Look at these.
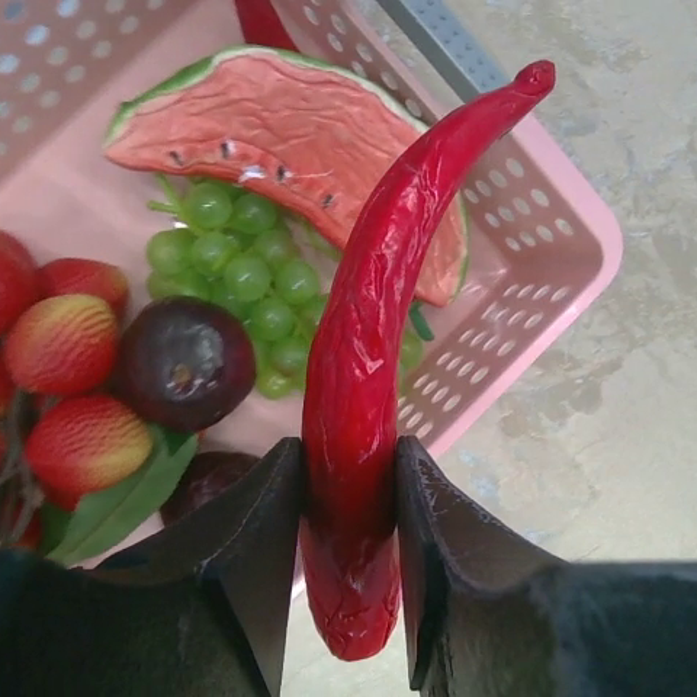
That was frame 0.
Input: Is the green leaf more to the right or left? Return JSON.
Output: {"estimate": "left"}
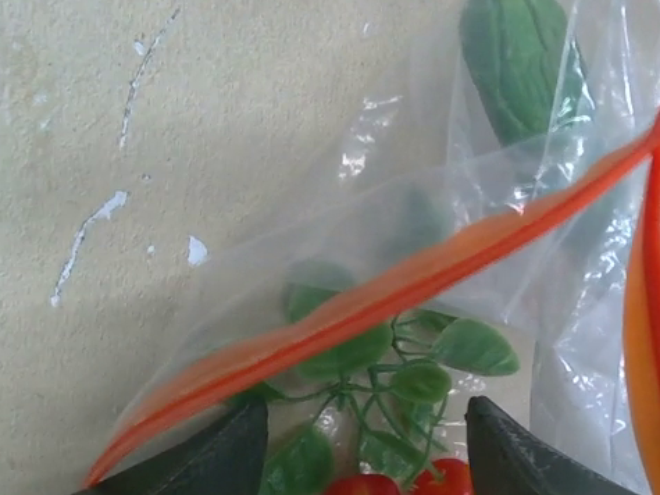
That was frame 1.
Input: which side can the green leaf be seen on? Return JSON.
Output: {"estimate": "right"}
